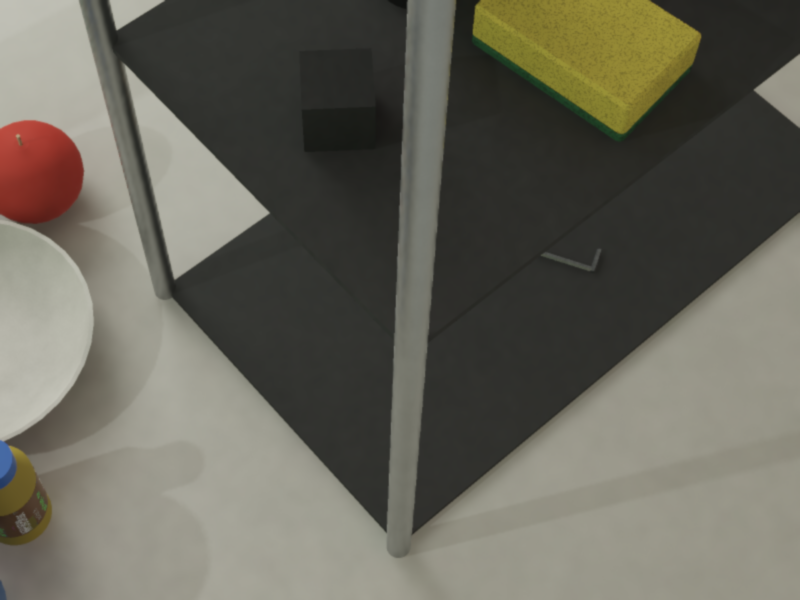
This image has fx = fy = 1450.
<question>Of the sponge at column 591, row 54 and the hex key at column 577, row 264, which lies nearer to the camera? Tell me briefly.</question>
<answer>That's the sponge.</answer>
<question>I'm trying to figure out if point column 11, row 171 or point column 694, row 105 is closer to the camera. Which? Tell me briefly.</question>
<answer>Point column 694, row 105 is nearer.</answer>
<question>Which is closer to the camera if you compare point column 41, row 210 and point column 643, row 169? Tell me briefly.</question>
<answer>Going with point column 643, row 169.</answer>
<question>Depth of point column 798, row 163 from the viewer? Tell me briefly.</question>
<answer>1.09 m from the camera.</answer>
